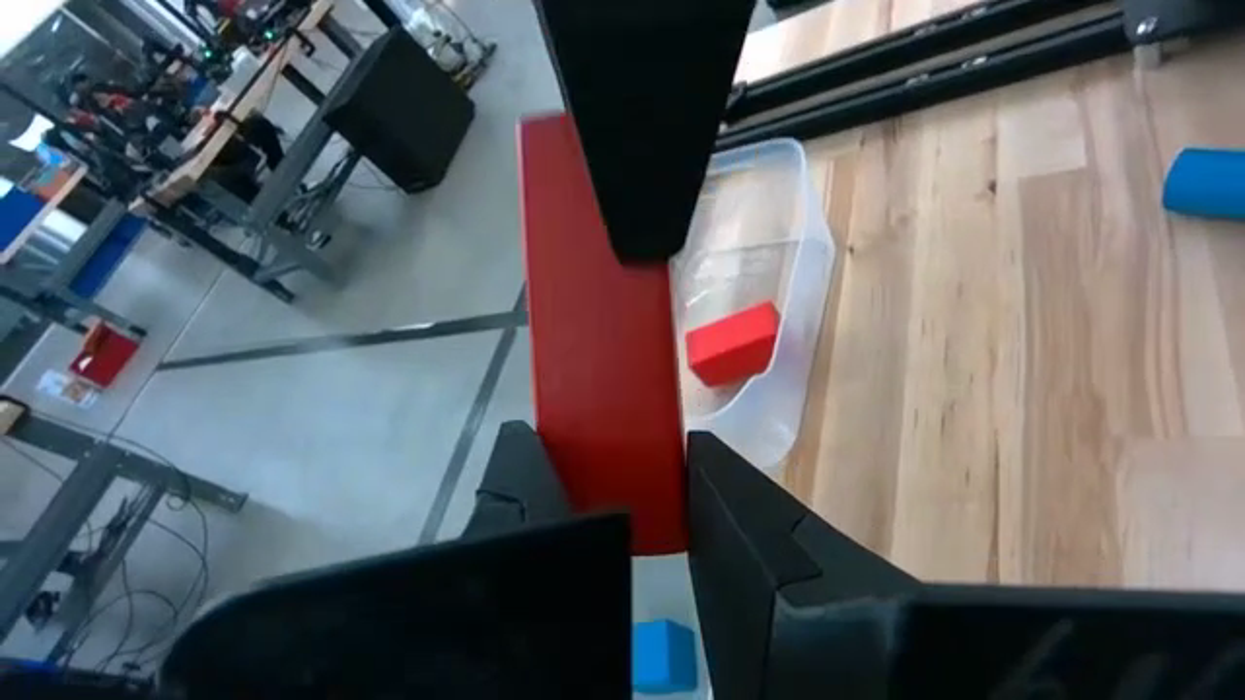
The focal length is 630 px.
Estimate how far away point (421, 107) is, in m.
3.247
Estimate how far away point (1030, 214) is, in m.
0.360
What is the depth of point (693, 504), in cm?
9.3
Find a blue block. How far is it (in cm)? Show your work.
Location: (1203, 187)
Opposite edges: (1204, 150), (1204, 216)
Apparent span = 216 - 150 = 66 px
Physical span: about 3.1 cm
Distance = focal length * physical span / apparent span = 630 * 3.1 / 66 = 29.6 cm
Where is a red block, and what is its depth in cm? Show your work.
Location: (598, 302)
Opposite edges: (531, 340), (673, 329)
Apparent span = sqrt((673 - 531)^2 + (340 - 329)^2) = 142 px
Physical span: about 2.2 cm
Distance = focal length * physical span / apparent span = 630 * 2.2 / 142 = 9.8 cm
